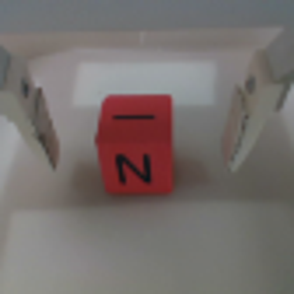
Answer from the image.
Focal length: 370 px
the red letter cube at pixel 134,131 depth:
16 cm
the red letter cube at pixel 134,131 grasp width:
3 cm
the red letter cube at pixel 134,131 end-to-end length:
5 cm
